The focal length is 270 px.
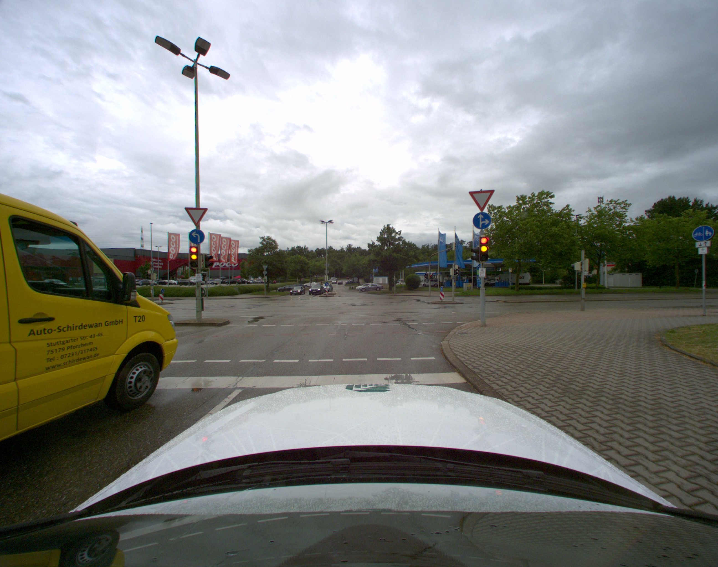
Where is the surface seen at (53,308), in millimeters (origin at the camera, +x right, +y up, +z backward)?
(-2788, -236, -2411)

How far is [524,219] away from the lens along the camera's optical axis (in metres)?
32.3

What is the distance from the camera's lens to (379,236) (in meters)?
47.6

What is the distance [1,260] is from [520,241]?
3776cm

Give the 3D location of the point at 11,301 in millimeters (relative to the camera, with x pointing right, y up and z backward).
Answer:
(-2793, -153, -2127)

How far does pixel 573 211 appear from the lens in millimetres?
30974

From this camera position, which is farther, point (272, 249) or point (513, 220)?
point (272, 249)

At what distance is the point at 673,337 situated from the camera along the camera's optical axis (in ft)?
20.1

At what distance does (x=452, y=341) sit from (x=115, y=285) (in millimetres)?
6530

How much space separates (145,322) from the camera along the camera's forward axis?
137 inches

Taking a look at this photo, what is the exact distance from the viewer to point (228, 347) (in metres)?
6.69

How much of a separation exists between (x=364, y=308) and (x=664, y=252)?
52137mm

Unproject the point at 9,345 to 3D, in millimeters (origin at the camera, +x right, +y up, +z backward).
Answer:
(-2768, -488, -2098)

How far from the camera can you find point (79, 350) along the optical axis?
263cm

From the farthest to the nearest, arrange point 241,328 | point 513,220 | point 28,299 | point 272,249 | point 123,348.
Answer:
point 272,249 > point 513,220 > point 241,328 > point 123,348 > point 28,299

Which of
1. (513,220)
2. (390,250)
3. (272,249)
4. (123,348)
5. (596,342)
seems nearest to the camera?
(123,348)

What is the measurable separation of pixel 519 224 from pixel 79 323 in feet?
134

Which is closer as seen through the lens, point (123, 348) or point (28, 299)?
point (28, 299)

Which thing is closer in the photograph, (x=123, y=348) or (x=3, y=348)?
(x=3, y=348)

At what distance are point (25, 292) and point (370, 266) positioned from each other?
4487 centimetres

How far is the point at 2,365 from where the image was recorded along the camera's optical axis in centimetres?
205

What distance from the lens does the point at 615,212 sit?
3453cm

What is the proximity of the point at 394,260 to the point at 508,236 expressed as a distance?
1723cm
